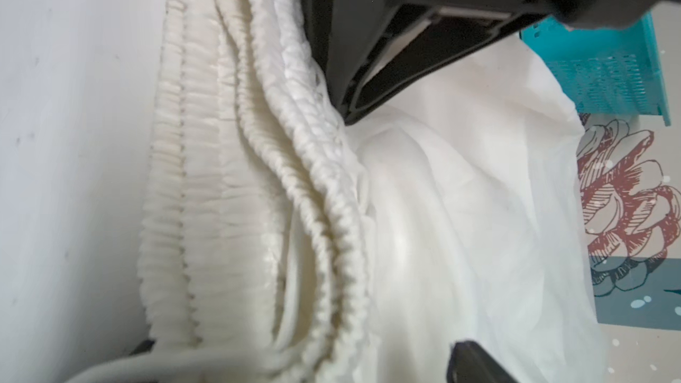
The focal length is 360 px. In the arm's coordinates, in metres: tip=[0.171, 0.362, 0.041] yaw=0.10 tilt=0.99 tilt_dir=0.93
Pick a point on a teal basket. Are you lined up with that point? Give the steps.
Teal basket: at (604, 65)
Where the gripper would land if lowered vertically: (309, 358)
Offset right in the image ≈ 0.380 m
Offset up in the image ≈ 0.191 m
Image right, in the arm's axes = (cos(yaw), sin(yaw)) = (cos(0.10), sin(0.10)) = (0.995, 0.100)
Image up, in the arm's axes = (-sin(yaw), cos(yaw)) = (-0.100, 0.995)
Move = offset right × image right + offset up × image up = 0.380 × (0.995, 0.100) + 0.191 × (-0.100, 0.995) = (0.359, 0.228) m
Goal = tip + move = (0.171, 0.362) + (0.359, 0.228) = (0.530, 0.590) m
Distance to move = √(0.359² + 0.228²) = 0.425 m
Lined up (within 0.02 m)? 0.425 ≥ 0.02, so no
